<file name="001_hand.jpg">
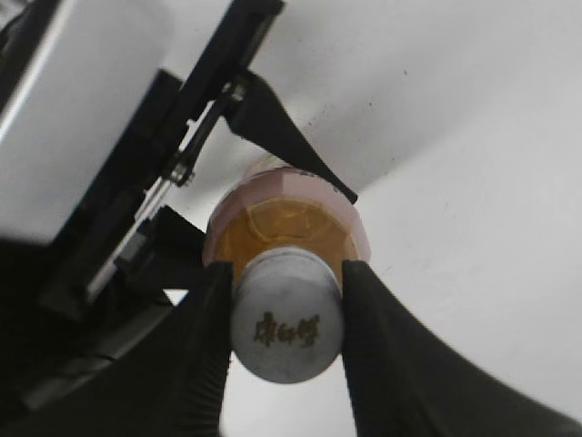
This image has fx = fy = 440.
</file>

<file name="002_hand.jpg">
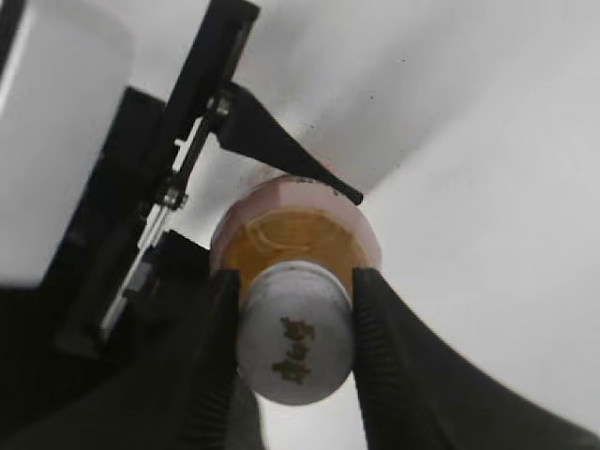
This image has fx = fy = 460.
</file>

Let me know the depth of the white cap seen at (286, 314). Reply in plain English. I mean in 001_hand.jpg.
From where the picture was taken, the white cap seen at (286, 314) is about 10.5 cm away.
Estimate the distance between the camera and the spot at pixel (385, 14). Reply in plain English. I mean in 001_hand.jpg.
The spot at pixel (385, 14) is at a depth of 30.3 cm.
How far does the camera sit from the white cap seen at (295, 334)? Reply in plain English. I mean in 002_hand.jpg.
The z-distance from the camera to the white cap seen at (295, 334) is 10.6 cm.
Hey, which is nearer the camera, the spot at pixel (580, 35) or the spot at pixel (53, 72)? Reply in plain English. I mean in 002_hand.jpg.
The nearer to the camera, of the spot at pixel (580, 35) and the spot at pixel (53, 72), is the spot at pixel (53, 72).
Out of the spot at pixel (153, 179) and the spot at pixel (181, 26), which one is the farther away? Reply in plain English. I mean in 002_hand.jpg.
Of the spot at pixel (153, 179) and the spot at pixel (181, 26), the camera is farther from the spot at pixel (181, 26).
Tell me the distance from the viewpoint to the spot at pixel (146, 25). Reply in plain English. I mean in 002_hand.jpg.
Seen from the camera, the spot at pixel (146, 25) lies at a depth of 29.7 cm.
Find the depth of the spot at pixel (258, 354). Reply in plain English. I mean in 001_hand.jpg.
The estimated depth of the spot at pixel (258, 354) from the camera is 10.6 cm.
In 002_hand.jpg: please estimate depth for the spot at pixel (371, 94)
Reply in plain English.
The range from the camera to the spot at pixel (371, 94) is 31.0 cm.
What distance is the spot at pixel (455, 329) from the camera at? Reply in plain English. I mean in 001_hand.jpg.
The distance between the camera and the spot at pixel (455, 329) comes out to 34.8 cm.
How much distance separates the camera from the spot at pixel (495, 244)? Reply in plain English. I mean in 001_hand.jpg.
The distance between the lens and the spot at pixel (495, 244) is 33.7 cm.
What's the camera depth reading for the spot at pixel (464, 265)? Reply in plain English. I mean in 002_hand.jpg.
Along the camera's viewing axis, the spot at pixel (464, 265) is 33.5 cm out.
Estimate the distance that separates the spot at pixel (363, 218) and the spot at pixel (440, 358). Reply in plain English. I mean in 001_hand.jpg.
The estimated distance from the spot at pixel (440, 358) to the spot at pixel (363, 218) is 25.5 cm.
